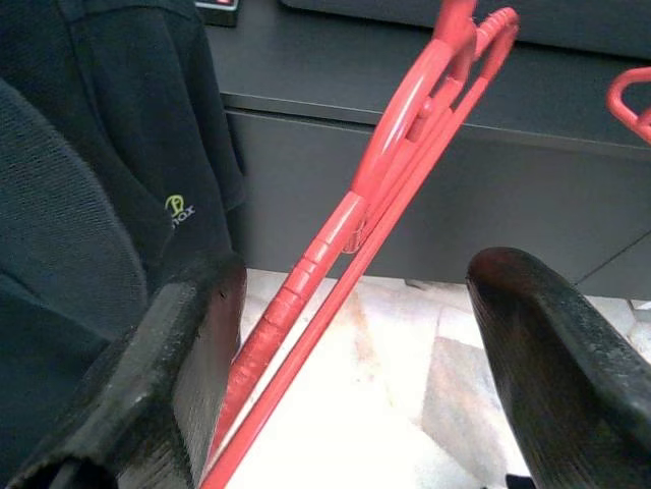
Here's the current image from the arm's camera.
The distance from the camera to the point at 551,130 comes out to 410 millimeters.
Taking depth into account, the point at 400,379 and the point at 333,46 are 624 millimeters apart.
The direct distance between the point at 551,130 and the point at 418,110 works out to 360 millimeters.
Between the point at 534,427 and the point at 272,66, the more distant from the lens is the point at 272,66.
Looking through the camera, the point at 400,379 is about 821 millimeters away.
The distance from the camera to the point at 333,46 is 446 millimeters.
